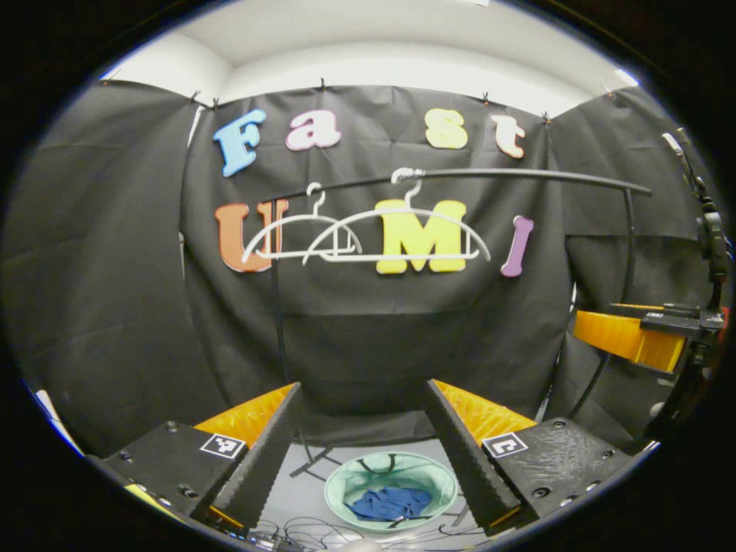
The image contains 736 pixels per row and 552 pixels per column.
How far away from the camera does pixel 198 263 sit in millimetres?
809

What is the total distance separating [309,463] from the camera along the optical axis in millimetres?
750

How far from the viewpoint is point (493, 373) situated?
89.8 centimetres

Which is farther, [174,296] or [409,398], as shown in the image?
[409,398]

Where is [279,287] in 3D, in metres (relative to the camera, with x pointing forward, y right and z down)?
(0.847, -0.321, 0.044)

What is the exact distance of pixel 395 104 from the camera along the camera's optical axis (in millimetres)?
758

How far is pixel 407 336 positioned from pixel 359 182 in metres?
0.655

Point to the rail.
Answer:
[463, 172]

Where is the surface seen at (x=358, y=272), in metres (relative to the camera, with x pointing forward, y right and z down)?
(0.850, -0.033, -0.014)

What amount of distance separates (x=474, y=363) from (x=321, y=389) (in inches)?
26.35

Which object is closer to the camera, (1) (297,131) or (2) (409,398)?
(1) (297,131)

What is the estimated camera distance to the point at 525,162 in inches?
28.46

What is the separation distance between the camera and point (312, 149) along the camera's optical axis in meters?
0.784

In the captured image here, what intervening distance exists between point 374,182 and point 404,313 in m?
0.571

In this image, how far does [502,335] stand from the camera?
0.875 m

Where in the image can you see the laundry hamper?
(346,476)

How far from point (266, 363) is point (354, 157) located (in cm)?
100.2

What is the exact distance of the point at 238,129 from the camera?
28.78 inches
